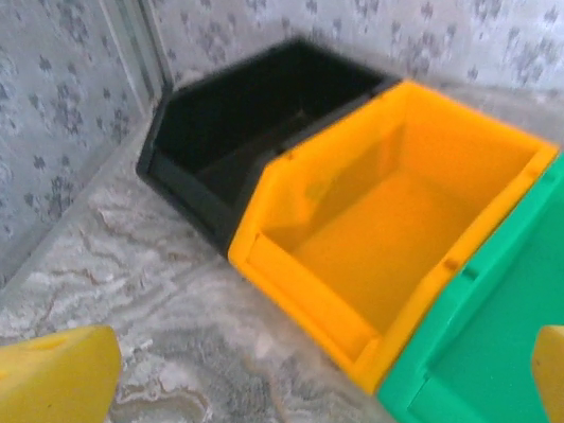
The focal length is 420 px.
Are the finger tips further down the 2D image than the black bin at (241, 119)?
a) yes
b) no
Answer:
a
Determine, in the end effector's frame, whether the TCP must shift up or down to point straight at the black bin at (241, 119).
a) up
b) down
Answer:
b
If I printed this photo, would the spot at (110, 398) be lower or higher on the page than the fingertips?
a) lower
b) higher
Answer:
a
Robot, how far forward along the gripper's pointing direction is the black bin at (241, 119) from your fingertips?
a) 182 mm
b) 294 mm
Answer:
b
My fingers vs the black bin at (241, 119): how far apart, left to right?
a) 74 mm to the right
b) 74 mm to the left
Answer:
b
